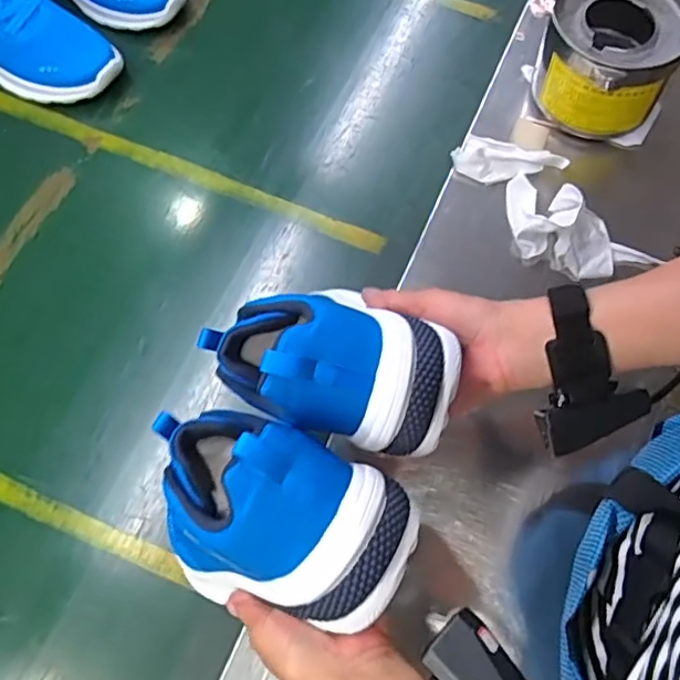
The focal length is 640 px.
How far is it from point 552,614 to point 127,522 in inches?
14.48

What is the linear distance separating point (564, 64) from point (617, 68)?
5.5 centimetres

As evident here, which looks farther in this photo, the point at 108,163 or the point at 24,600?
the point at 108,163

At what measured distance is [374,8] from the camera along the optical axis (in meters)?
0.761

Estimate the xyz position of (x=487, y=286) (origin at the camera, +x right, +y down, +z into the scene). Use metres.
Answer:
(0.153, -0.056, 0.635)

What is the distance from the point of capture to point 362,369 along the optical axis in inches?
14.22

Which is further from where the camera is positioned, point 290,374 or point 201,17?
point 201,17

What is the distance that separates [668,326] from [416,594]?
41.8cm

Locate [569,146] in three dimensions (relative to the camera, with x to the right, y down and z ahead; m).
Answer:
(0.258, -0.216, 0.668)

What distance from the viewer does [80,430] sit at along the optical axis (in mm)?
623

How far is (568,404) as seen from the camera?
39.5 cm

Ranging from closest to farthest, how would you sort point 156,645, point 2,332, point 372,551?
point 372,551 → point 156,645 → point 2,332

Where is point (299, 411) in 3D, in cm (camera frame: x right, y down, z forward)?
(-1.9, 3.8, 36.2)

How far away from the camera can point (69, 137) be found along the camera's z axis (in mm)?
725

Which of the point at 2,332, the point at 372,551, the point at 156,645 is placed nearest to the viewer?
the point at 372,551

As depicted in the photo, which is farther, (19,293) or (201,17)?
(201,17)

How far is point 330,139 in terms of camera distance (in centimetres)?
70.9

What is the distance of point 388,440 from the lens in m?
0.374

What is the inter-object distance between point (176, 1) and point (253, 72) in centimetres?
10.9

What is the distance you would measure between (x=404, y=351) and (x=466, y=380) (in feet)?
0.178

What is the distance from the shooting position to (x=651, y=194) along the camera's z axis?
641mm

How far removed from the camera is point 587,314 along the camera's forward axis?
36.2cm
